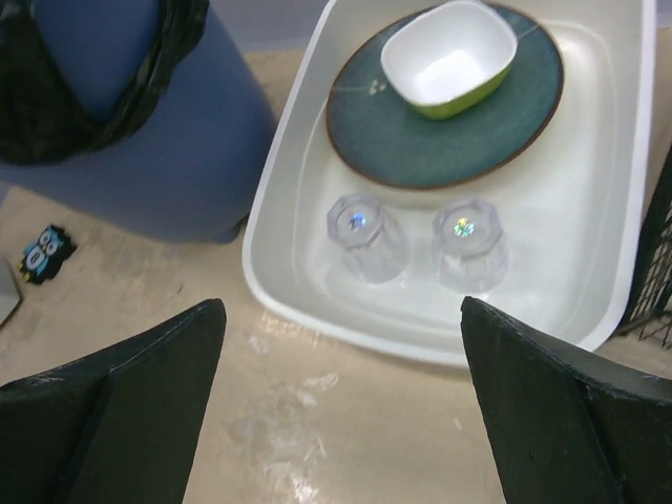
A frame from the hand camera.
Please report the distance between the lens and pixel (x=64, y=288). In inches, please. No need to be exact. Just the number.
20
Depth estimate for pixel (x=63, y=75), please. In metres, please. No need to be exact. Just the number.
0.21
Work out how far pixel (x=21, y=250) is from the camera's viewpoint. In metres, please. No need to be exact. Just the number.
0.55
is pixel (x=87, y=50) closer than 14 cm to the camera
no
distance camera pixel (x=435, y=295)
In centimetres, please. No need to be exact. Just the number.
36
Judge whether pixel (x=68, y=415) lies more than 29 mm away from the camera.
yes
